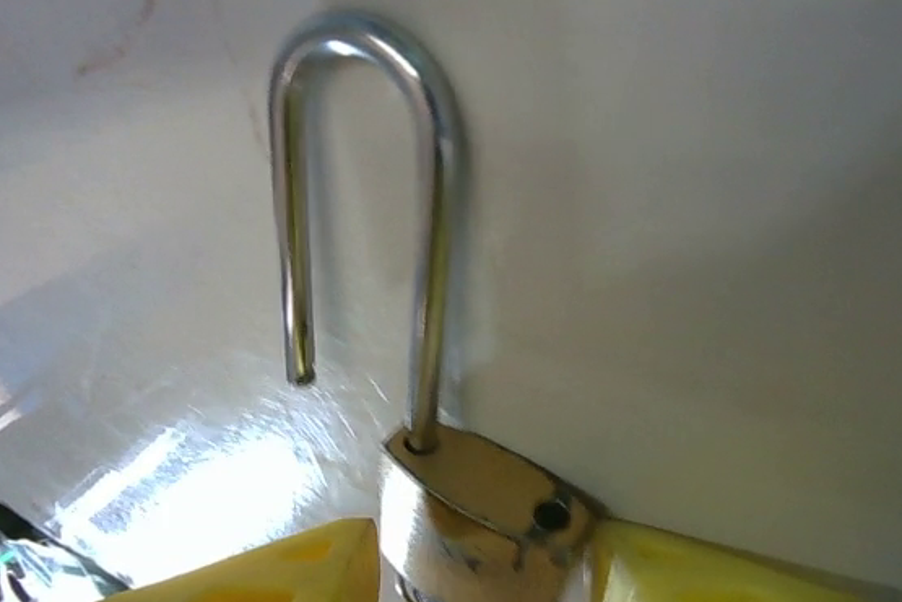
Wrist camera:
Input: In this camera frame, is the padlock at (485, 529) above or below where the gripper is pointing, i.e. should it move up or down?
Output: up
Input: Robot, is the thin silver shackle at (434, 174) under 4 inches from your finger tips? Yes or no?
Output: yes
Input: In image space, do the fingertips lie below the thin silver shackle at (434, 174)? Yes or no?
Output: yes
